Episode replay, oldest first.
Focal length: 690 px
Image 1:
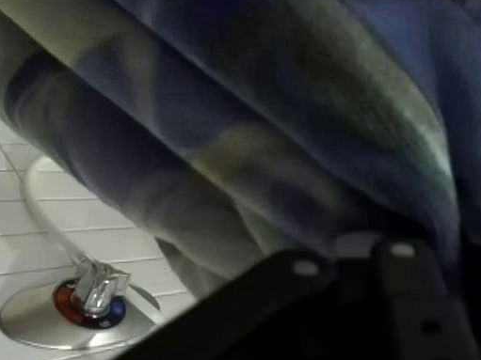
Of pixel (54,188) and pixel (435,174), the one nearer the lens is pixel (435,174).
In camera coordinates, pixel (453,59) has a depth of 153 mm.
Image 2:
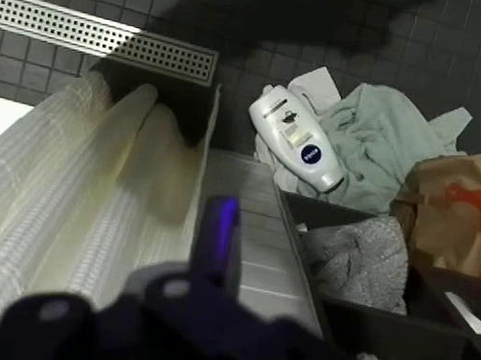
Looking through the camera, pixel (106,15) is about 1358 mm away.
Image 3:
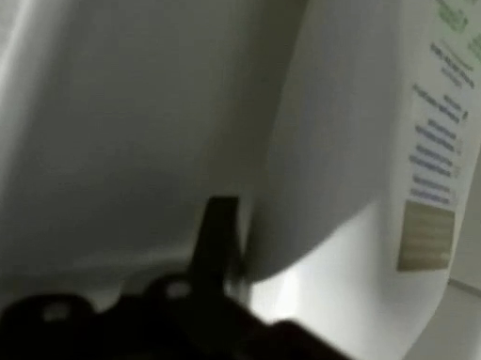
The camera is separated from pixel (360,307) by 153 mm.
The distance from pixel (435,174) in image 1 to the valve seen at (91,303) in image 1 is 777 mm.
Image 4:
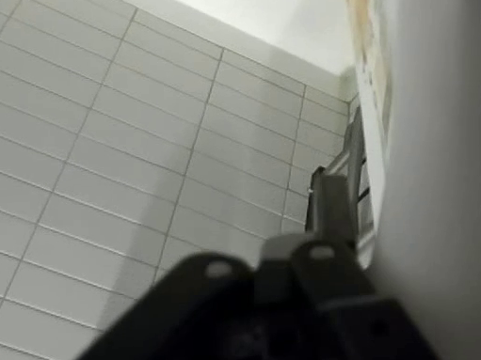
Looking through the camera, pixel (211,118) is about 1643 mm away.
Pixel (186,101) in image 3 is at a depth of 133 mm.
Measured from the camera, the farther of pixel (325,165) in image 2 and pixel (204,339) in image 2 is pixel (325,165) in image 2.
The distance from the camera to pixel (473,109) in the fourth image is 134 mm.
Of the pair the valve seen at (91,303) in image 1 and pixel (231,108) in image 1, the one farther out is the valve seen at (91,303) in image 1.
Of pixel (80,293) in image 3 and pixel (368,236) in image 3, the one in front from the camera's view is pixel (80,293) in image 3.
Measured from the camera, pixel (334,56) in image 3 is 138 mm away.
